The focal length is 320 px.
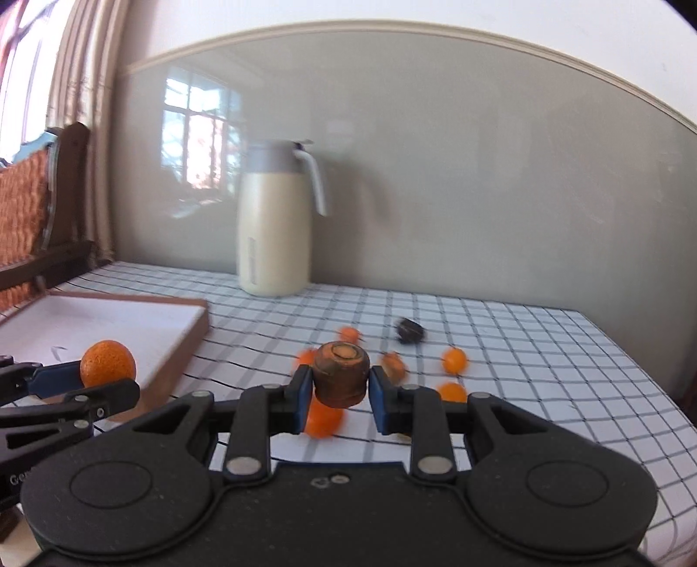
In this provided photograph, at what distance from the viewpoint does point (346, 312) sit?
53.0 cm

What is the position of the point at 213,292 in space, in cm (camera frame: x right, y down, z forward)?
(-24.1, -0.7, 57.2)

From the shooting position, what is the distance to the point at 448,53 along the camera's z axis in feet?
1.630

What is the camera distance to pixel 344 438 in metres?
0.266

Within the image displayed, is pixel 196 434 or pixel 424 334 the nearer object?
pixel 196 434

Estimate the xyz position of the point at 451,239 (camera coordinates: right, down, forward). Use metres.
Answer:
(0.216, -0.115, 0.622)

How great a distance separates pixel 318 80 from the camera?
0.561 meters

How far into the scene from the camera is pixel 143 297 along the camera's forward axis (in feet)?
1.357

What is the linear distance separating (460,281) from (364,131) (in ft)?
1.182

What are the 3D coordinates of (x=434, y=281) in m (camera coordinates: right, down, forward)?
(0.187, -0.032, 0.653)

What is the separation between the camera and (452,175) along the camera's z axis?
58.2cm

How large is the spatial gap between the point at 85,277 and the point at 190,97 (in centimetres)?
49.6

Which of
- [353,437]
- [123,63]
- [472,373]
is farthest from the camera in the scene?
[123,63]

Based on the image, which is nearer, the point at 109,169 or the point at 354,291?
the point at 354,291

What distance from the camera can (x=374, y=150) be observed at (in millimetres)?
594

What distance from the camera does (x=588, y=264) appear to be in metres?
0.574

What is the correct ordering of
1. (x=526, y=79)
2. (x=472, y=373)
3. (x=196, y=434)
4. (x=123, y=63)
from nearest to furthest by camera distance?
(x=196, y=434) < (x=472, y=373) < (x=526, y=79) < (x=123, y=63)

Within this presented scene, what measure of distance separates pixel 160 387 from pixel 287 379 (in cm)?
13.9

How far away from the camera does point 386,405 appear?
99 millimetres

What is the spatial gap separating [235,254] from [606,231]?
856 mm

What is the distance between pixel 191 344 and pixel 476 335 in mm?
406

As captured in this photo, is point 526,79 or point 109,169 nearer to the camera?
point 526,79

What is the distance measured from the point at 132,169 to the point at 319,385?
34.39 inches
